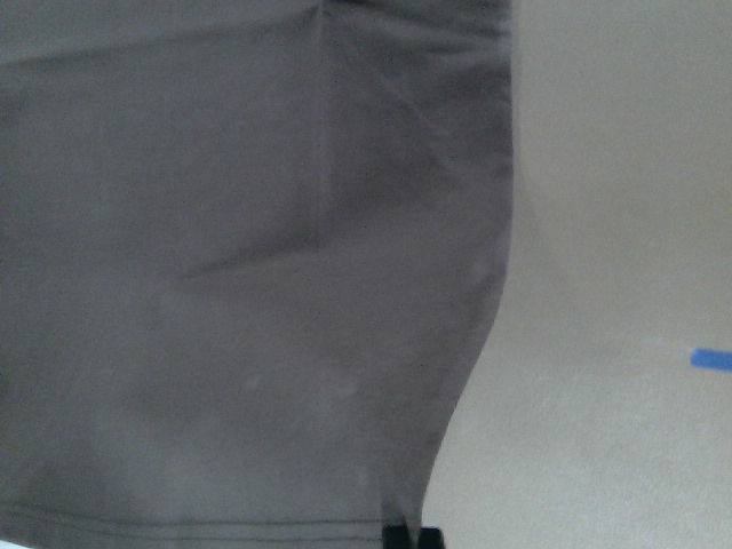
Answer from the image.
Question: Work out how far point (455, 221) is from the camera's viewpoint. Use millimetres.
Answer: Close to 301 millimetres.

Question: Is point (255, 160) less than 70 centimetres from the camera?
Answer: Yes

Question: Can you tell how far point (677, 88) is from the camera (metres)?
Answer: Close to 0.26 metres.

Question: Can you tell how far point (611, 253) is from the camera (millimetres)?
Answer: Depth: 283 millimetres.

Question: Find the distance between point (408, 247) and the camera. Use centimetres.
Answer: 30 centimetres, roughly.

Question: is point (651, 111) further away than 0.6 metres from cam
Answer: No

